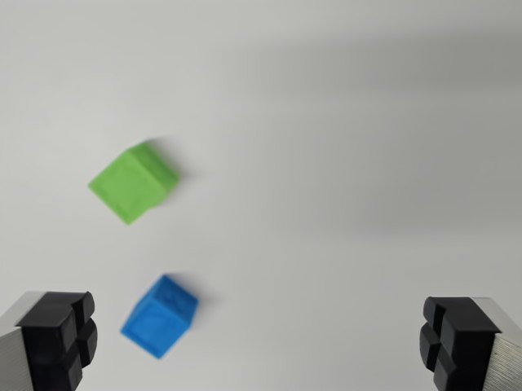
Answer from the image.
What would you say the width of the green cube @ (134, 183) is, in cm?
around 8.0 cm

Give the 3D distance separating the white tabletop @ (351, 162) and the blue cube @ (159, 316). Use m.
around 0.260 m

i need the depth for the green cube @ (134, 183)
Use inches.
around 15.7 in

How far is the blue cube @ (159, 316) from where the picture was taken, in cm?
around 43.3 cm

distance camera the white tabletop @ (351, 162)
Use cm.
around 44.1 cm

